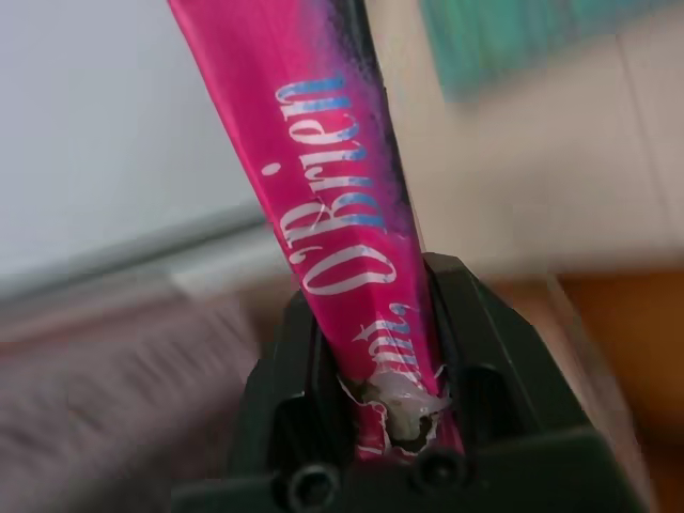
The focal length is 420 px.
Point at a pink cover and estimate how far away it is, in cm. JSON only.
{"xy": [295, 88], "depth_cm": 5.6}
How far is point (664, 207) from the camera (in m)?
0.27
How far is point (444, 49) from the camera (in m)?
0.40
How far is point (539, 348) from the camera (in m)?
0.06
